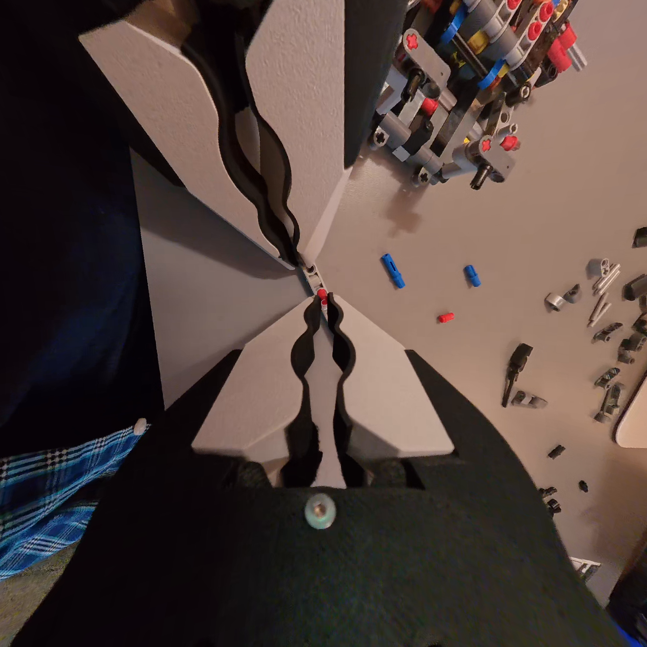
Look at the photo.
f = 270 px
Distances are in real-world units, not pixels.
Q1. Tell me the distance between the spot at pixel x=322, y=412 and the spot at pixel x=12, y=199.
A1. They're about 18.1 cm apart.

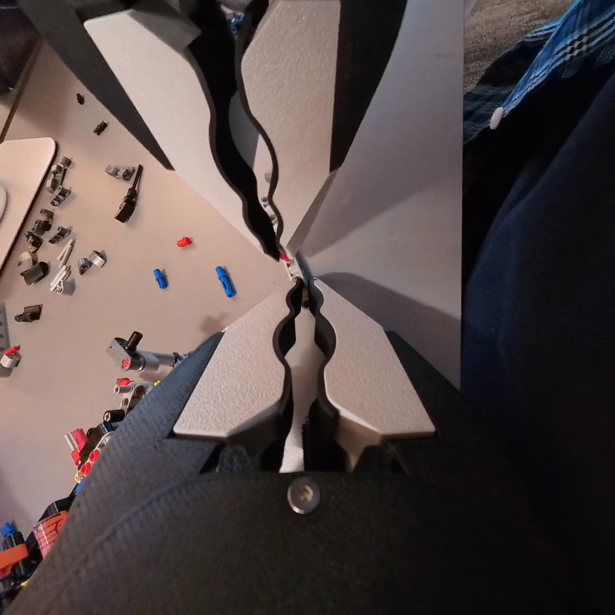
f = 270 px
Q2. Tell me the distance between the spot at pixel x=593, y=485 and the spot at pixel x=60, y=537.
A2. They're about 12.9 cm apart.

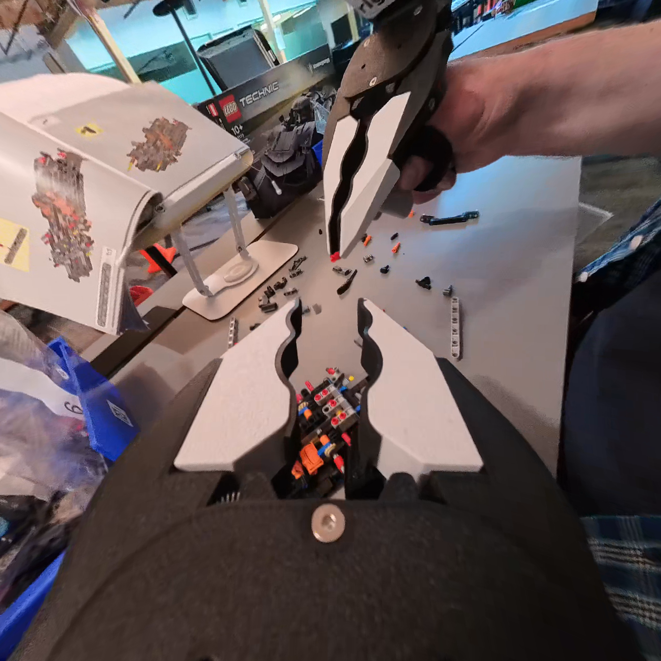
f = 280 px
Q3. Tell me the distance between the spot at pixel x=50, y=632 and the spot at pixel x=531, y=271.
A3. They're about 40.5 cm apart.

